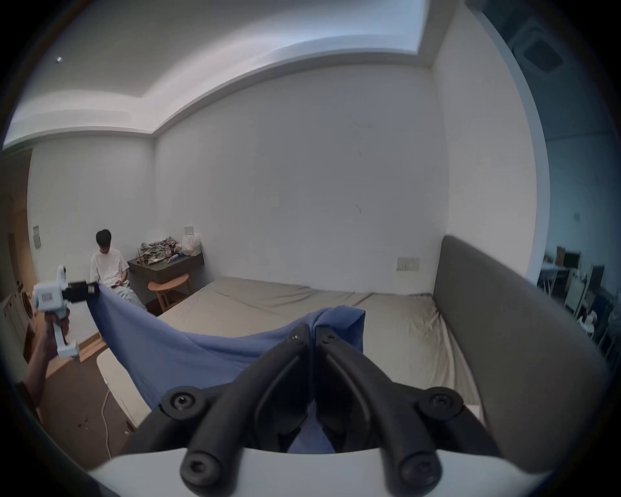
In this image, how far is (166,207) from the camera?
1.83m

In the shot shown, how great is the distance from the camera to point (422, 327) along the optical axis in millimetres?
917

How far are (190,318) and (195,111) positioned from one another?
208.7cm

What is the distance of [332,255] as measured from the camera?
141.1 centimetres

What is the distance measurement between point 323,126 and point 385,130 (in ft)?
1.50

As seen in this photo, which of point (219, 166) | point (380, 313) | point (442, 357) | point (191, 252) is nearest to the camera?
point (442, 357)

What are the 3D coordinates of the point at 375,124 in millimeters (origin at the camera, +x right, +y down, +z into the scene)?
(466, -891, 1066)

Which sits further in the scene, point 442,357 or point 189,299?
point 189,299

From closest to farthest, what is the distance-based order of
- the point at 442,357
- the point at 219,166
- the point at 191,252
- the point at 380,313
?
the point at 442,357 → the point at 380,313 → the point at 219,166 → the point at 191,252

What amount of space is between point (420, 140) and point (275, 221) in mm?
1285

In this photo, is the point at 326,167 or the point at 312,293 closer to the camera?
the point at 326,167

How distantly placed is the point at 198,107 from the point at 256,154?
1052mm

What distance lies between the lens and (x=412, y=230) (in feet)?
3.93

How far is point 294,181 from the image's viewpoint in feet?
4.39

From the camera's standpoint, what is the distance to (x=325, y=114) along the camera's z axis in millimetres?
1132

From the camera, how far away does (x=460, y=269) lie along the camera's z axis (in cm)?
81.5

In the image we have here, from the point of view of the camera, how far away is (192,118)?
142.3cm

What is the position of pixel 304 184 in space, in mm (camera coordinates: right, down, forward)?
(-47, -486, 1325)

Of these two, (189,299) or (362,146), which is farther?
(189,299)

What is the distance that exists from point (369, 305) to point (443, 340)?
564 mm

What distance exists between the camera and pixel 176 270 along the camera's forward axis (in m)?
1.47

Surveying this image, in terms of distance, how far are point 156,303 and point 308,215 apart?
1.97 metres

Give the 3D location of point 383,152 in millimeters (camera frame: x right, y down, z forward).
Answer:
(511, -677, 1112)
